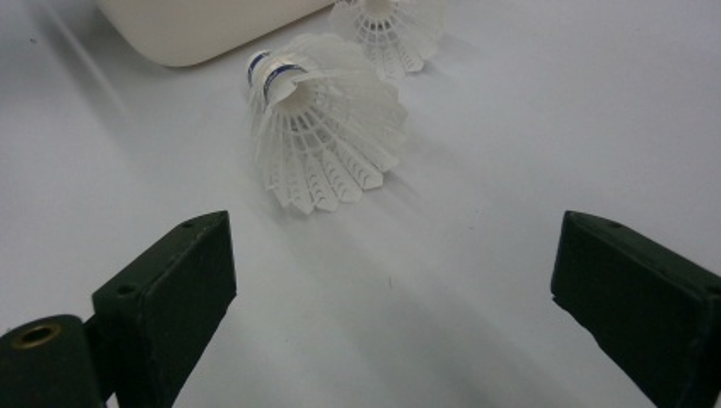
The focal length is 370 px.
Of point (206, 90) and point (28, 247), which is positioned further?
point (206, 90)

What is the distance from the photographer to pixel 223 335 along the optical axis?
0.14 m

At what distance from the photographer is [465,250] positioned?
0.15 m

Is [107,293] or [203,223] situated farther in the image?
[203,223]

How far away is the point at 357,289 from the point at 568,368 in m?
0.08

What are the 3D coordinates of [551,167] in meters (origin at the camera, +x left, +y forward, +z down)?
(-0.091, 0.174, -0.017)

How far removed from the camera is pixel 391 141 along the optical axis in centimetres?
18.0

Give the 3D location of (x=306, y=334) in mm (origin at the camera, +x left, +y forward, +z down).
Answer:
(19, 134, 47)

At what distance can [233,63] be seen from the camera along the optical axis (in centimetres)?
23.7

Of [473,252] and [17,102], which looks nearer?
[473,252]

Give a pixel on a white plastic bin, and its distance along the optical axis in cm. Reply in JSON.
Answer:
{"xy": [186, 29], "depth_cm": 21.2}

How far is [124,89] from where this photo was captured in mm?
227

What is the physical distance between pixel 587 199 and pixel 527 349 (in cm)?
7.6

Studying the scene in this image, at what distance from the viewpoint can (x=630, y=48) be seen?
0.741 ft

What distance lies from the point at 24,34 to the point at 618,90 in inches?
15.68

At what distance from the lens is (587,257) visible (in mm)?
81

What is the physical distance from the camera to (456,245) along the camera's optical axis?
153 millimetres

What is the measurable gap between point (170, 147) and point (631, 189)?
22.5 centimetres
